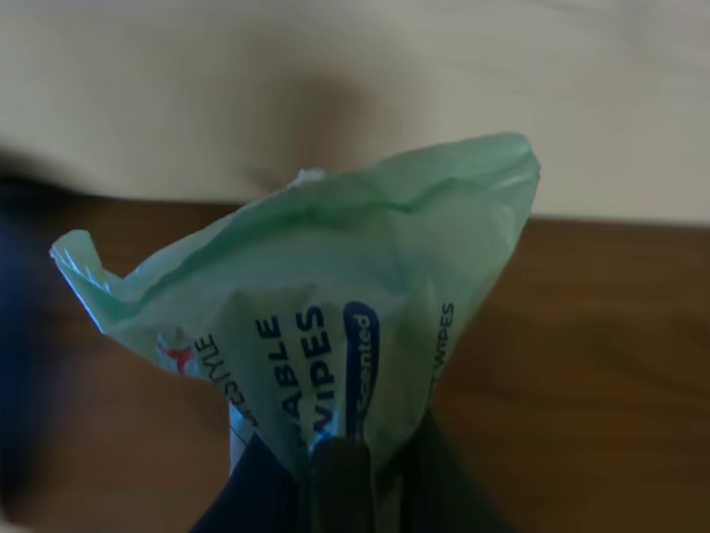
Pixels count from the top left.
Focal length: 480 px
Prompt: So how far away from us is the surface at <264, 57> in this picture, in inches?
Response: 8.5 inches

Prompt: Which is farther from the spot the photo was taken from, the surface at <664, 36> or the surface at <695, 302>?
Response: the surface at <695, 302>

Prompt: How far off is the surface at <568, 210> from whoever took this picture, in inches?
Response: 12.0 inches

Prompt: how about the surface at <130, 245>, is it farther than 5 inches from the camera
Response: yes

Prompt: Along the viewing direction, how far away is the surface at <485, 304>, in inches?
Response: 11.0 inches

Prompt: In the actual world, the surface at <568, 210> is how far from the surface at <485, 304>, in inches?
Response: 3.4 inches

Prompt: Camera distance of the surface at <675, 49>, in inches?
Response: 9.7 inches

